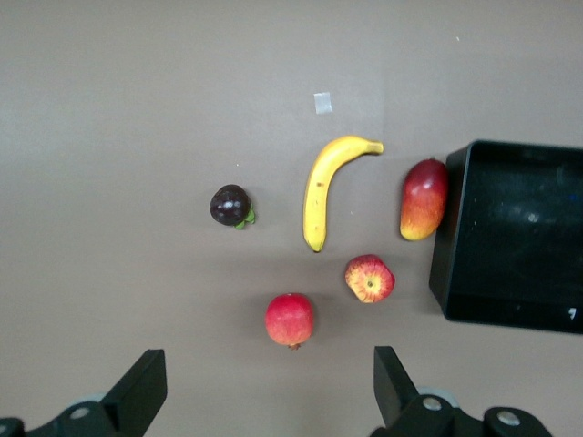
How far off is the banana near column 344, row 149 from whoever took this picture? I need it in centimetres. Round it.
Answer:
I'd estimate 51cm.
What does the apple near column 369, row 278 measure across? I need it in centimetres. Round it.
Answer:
I'd say 6cm.
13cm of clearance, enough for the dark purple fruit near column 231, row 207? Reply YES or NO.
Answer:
YES
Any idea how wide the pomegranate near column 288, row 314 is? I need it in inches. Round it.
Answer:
I'd estimate 3in.
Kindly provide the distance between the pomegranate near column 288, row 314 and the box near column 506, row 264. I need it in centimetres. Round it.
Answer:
My estimate is 35cm.
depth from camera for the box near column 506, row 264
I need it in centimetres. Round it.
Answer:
About 55cm.
